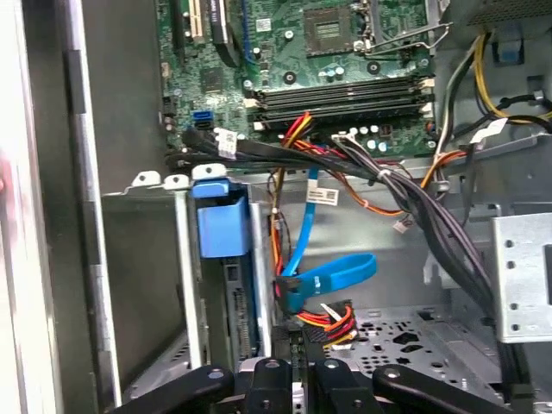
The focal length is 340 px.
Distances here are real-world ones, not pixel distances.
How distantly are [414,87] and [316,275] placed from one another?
0.190 m

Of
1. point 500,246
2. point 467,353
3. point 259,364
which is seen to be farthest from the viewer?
point 467,353

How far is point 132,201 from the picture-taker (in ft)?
0.819

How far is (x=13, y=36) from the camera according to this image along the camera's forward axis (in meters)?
0.165

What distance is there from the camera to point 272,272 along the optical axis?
0.237 metres

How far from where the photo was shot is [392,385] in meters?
0.102

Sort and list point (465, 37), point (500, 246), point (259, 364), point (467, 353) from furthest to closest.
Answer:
point (465, 37)
point (467, 353)
point (500, 246)
point (259, 364)

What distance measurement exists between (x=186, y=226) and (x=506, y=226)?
0.157 m

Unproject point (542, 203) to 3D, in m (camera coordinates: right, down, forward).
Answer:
(0.137, -0.003, 0.173)

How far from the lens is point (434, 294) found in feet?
1.043

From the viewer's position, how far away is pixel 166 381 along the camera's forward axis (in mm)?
199

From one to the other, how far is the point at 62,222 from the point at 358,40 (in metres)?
0.275

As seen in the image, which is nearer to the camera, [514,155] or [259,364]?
[259,364]

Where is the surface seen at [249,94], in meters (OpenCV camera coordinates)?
(-0.021, -0.100, 0.295)

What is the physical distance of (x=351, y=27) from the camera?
303 millimetres

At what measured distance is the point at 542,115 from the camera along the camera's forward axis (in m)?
0.293

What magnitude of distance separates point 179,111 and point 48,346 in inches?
8.75

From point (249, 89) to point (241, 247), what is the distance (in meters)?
0.190

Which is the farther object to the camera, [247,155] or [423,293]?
[423,293]

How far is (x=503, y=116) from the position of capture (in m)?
0.264

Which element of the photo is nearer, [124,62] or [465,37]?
[124,62]

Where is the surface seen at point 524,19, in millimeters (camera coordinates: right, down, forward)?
(197, -151, 267)

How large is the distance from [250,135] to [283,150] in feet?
0.280
